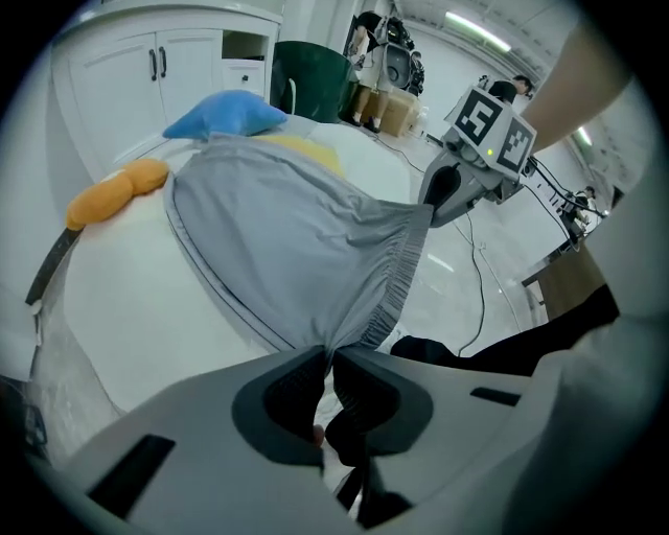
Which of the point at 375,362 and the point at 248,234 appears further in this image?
the point at 248,234

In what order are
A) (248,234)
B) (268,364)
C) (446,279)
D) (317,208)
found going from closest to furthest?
1. (268,364)
2. (248,234)
3. (317,208)
4. (446,279)

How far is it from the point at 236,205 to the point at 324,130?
46.9cm

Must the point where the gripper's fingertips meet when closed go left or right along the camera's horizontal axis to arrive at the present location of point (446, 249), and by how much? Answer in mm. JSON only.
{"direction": "right", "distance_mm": 540}

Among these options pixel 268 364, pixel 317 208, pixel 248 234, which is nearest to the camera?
pixel 268 364

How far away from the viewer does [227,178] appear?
8.02 inches

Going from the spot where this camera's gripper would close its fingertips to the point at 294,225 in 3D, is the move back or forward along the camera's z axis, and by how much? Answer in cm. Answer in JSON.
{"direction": "forward", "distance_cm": 8.7}

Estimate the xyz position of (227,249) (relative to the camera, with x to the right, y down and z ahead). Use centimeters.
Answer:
(-12.7, -2.5, 17.1)

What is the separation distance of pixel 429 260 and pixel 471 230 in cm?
58.8

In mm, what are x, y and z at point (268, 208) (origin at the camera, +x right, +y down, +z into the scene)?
(-86, -83, 197)

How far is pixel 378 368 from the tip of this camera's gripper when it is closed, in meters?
0.041

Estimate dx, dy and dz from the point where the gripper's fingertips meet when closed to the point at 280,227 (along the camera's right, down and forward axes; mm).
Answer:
(-73, -108, 81)

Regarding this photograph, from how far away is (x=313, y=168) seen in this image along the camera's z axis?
9.89 inches

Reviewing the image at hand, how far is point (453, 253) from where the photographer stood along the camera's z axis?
2.135 ft

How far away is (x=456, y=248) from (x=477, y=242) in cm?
27.1

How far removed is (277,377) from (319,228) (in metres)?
0.175

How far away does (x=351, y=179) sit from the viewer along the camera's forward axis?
0.298 m

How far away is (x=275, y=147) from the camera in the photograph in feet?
0.839

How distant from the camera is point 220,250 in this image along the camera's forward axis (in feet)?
0.556

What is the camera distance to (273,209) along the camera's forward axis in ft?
0.650

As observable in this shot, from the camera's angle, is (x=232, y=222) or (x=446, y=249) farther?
(x=446, y=249)

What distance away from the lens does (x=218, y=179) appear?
0.657 ft

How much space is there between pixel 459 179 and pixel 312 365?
0.271 meters

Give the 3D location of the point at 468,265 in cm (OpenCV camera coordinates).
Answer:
(69.2, -2.0, 64.8)

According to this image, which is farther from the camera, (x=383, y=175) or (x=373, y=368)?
(x=383, y=175)

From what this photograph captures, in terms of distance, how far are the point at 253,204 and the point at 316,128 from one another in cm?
50.8

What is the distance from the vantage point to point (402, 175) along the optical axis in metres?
0.362
